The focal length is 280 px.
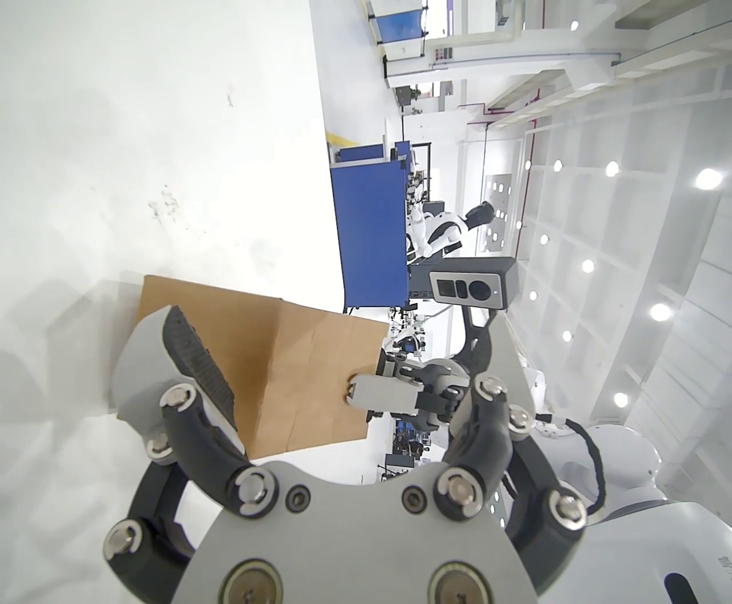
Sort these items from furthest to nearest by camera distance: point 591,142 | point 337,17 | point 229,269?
point 591,142 → point 337,17 → point 229,269

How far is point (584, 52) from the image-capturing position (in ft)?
13.948

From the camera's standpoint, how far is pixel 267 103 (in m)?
0.303

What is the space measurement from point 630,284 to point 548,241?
6.474 ft

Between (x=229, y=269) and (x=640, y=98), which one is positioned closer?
(x=229, y=269)

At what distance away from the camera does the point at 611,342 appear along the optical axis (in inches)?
204.50

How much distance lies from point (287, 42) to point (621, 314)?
6973 millimetres

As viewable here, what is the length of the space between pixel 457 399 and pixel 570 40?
285.04 inches

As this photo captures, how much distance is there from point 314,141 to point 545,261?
7.591 m

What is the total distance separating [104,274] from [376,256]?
1046mm

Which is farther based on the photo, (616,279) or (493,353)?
(616,279)

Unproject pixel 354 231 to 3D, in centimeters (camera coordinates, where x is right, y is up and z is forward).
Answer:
(-0.7, 31.7, 111.0)

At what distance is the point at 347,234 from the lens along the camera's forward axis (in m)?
1.122

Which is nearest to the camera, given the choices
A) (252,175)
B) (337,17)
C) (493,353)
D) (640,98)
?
(493,353)

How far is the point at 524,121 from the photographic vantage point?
6.233m

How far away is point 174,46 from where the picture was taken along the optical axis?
17.5cm

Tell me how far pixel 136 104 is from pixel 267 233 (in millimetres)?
164

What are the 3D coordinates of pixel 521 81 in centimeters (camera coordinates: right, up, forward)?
(362.1, 502.2, 564.5)

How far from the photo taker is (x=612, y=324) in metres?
5.179

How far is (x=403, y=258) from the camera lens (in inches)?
44.19

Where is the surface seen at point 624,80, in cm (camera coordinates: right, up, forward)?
(482.5, 411.8, 430.2)

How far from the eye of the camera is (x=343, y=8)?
2.963 meters

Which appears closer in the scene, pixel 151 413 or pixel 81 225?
pixel 151 413
